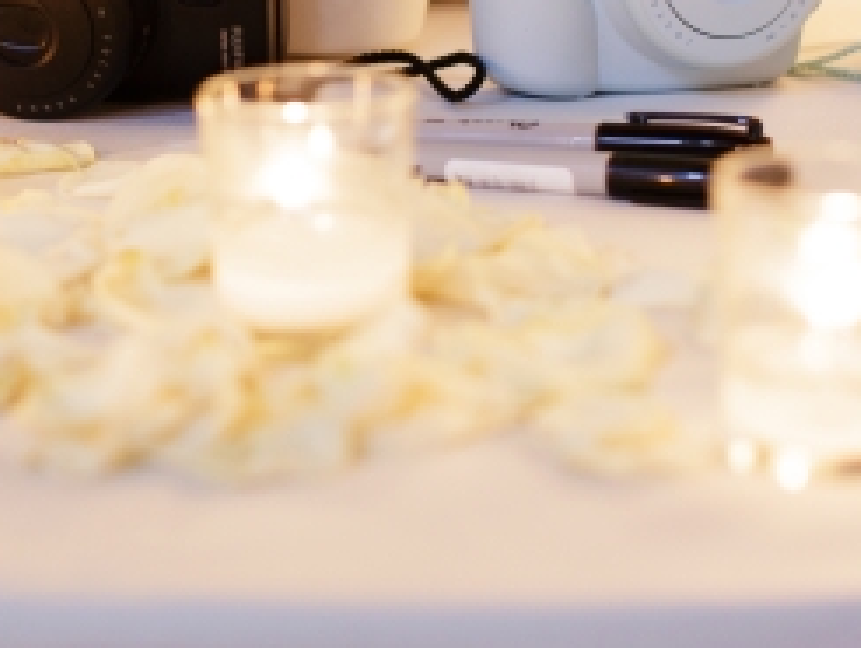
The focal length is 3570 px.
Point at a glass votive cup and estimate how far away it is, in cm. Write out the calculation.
Location: (827, 309)
Endpoints: (820, 145), (834, 474)
Size in the image = √((834 - 820)² + (474 - 145)²) = 329 px
Physical size ≈ 7.8 cm
Depth = focal length · physical size / size in the image = 3570 · 7.8 / 329 = 84.6 cm
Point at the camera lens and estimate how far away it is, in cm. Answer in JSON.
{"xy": [36, 19], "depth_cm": 109.5}
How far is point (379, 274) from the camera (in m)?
0.900
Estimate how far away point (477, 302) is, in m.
0.929
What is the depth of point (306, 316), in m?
0.893
